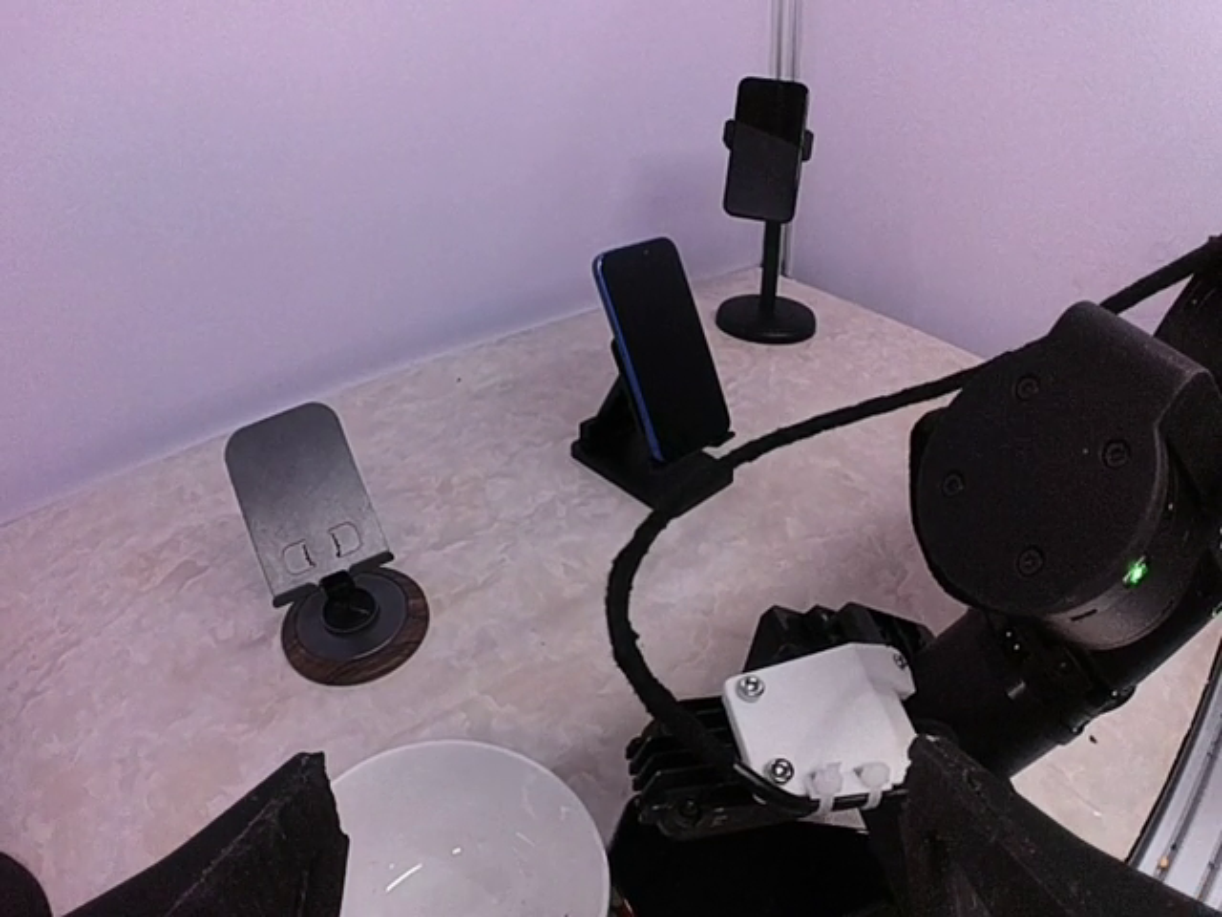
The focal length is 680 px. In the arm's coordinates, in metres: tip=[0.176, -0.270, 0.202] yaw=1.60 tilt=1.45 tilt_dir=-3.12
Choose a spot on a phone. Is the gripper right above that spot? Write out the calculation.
Phone: at (669, 367)
Where the gripper would land: below the picture
Offset right in the picture ≈ 0.039 m
Offset up in the picture ≈ 0.353 m
Picture right, in the arm's axes = (cos(yaw), sin(yaw)) = (cos(1.60), sin(1.60)) = (-0.029, 1.000)
Picture up, in the arm's axes = (-sin(yaw), cos(yaw)) = (-1.000, -0.029)
Move = offset right · picture right + offset up · picture up = 0.039 · (-0.029, 1.000) + 0.353 · (-1.000, -0.029) = (-0.354, 0.029) m
New position = tip + move = (0.176, -0.270) + (-0.354, 0.029) = (-0.178, -0.241) m
Distance to move = √((-0.354)² + 0.029²) = 0.355 m
Lined up (within 0.02 m)? 0.355 ≥ 0.02, so no
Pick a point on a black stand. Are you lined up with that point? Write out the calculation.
Black stand: at (613, 447)
Where the gripper would land: below the picture
Offset right in the picture ≈ 0.002 m
Offset up in the picture ≈ 0.390 m
Picture right, in the arm's axes = (cos(yaw), sin(yaw)) = (cos(1.60), sin(1.60)) = (-0.029, 1.000)
Picture up, in the arm's axes = (-sin(yaw), cos(yaw)) = (-1.000, -0.029)
Move = offset right · picture right + offset up · picture up = 0.002 · (-0.029, 1.000) + 0.390 · (-1.000, -0.029) = (-0.390, -0.009) m
New position = tip + move = (0.176, -0.270) + (-0.390, -0.009) = (-0.214, -0.279) m
Distance to move = √((-0.390)² + (-0.009)²) = 0.390 m
Lined up (within 0.02 m)? 0.390 ≥ 0.02, so no
